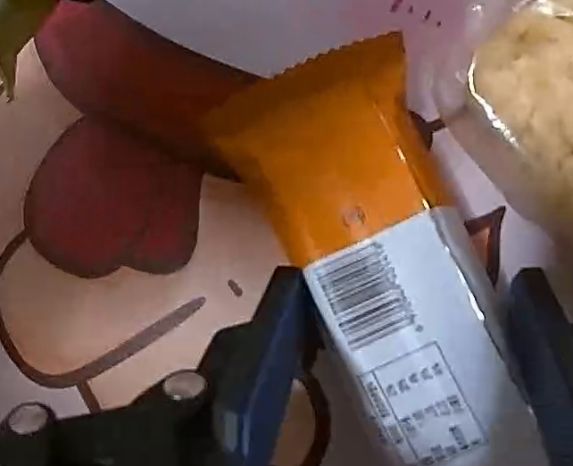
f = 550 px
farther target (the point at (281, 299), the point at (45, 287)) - the point at (45, 287)
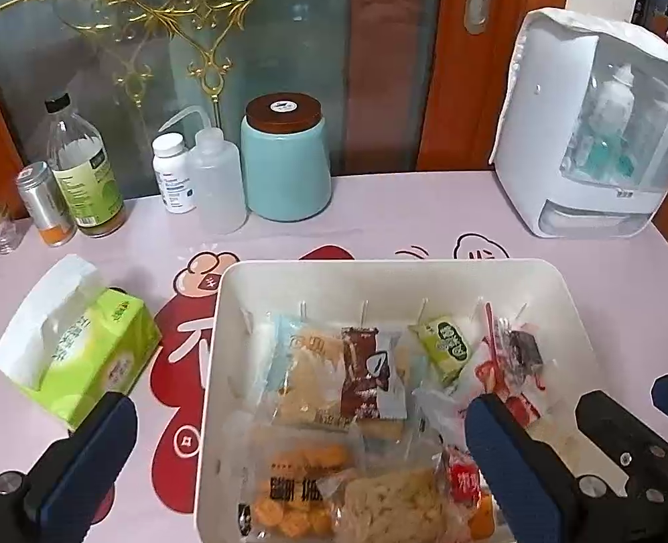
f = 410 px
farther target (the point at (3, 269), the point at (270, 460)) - the point at (3, 269)
